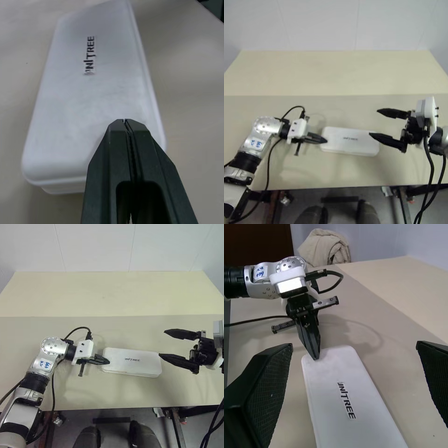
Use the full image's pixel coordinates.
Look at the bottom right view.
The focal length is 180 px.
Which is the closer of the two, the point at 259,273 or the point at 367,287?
the point at 259,273

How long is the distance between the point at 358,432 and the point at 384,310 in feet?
1.05

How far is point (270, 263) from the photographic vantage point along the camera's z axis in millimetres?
326

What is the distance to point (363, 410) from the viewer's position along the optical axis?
231 millimetres

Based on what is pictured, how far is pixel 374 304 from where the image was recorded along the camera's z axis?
488 mm

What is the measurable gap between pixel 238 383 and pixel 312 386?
0.698 feet

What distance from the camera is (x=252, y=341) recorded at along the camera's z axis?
366mm

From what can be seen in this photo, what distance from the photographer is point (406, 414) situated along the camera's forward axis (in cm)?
22.6

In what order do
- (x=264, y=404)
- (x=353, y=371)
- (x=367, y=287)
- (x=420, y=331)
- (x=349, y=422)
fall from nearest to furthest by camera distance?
(x=264, y=404), (x=349, y=422), (x=353, y=371), (x=420, y=331), (x=367, y=287)

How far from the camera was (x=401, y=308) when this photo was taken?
471 mm

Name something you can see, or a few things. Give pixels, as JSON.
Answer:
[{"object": "crumpled cloth", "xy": [327, 242]}]

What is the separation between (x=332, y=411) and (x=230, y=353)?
0.23 m

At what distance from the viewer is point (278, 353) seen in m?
0.08

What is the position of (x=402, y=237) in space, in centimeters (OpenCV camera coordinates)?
(32.0, -47.3, 86.8)

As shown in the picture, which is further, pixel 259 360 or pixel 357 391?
pixel 357 391

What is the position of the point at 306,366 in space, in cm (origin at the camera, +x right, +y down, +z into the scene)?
(-4.7, 4.9, 30.1)

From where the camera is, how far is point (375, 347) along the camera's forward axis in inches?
13.45

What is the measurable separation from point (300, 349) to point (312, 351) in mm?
56
